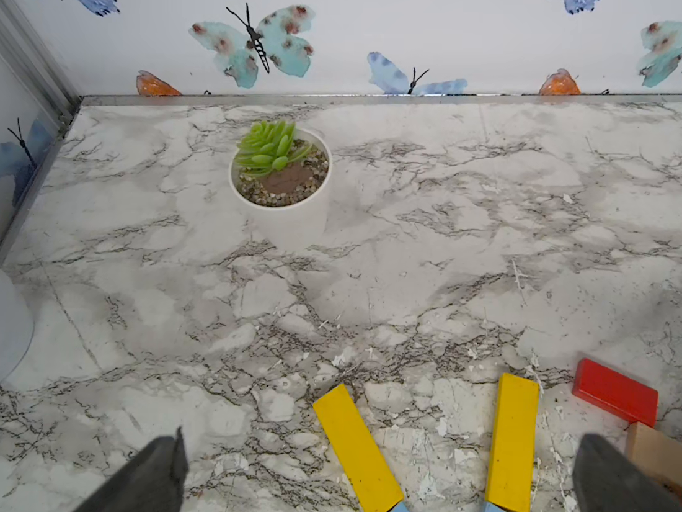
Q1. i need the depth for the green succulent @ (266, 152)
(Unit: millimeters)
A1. 352 mm.

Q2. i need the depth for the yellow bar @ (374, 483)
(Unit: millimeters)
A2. 311 mm.

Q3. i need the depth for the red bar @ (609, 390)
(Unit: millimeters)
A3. 344 mm.

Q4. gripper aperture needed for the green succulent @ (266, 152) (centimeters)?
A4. 5.4 cm.

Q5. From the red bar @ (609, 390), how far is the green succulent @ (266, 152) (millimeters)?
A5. 339 mm.

